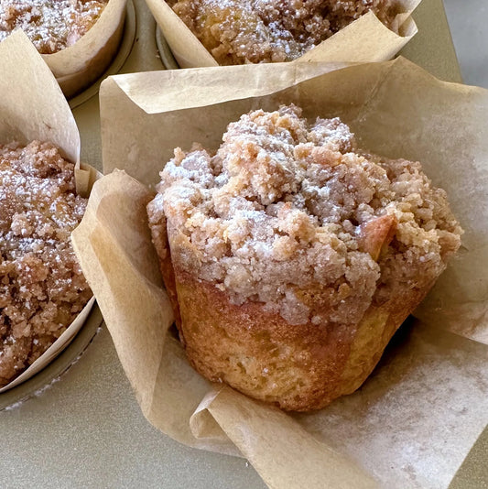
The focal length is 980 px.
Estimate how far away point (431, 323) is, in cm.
27.5
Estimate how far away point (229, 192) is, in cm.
24.8
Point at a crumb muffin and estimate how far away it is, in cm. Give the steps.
Position in the image: (296, 254)
Edges: (172, 300), (444, 199)
Size in the image = √((444 - 172)² + (300 - 199)²) = 290 px
Actual size ≈ 7.4 cm
Distance = focal length × actual size / size in the image = 980 × 7.4 / 290 = 25.0 cm
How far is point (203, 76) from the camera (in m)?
0.273
